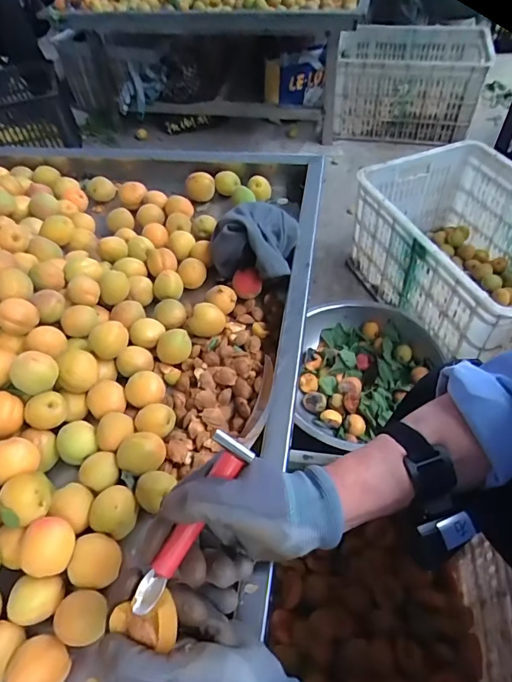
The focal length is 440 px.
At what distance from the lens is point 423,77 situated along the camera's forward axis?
55.03 inches

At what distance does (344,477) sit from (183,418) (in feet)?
0.76

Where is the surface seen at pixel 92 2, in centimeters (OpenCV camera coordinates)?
(-60.6, -125.5, 163.4)

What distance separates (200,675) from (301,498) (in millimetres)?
122

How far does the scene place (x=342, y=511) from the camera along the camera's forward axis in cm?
32.7

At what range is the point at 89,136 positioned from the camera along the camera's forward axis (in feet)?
6.46

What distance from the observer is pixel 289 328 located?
532 millimetres

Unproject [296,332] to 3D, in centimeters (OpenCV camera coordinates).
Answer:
(4.8, -1.0, 53.2)

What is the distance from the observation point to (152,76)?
1.76 meters

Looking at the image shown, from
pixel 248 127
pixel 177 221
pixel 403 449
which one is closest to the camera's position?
pixel 403 449

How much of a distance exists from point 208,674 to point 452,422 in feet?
0.82

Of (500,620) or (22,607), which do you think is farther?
(500,620)

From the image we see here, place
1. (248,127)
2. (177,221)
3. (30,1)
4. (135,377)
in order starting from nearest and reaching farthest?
(135,377)
(177,221)
(248,127)
(30,1)

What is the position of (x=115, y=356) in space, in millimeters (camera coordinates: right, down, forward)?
(-170, 19, 536)

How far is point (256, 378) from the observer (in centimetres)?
52.1

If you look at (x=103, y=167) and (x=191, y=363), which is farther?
(x=103, y=167)

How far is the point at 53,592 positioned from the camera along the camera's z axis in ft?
1.28

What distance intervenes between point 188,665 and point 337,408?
69.3cm

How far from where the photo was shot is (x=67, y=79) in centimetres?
214.6

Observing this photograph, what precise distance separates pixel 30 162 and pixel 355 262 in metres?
0.79

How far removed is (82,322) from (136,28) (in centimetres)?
157.3

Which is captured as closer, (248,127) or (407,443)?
(407,443)

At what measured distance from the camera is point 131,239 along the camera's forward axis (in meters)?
0.67
